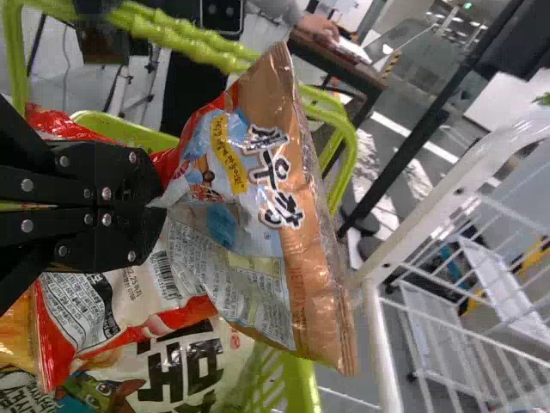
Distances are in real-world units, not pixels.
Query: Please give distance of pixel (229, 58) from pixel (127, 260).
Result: About 13.4 cm
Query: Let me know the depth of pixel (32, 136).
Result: About 10.3 cm
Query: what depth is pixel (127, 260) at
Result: About 14.4 cm
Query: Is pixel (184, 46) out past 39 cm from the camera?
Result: Nope
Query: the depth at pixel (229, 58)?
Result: About 20.7 cm
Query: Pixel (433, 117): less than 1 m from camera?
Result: Nope
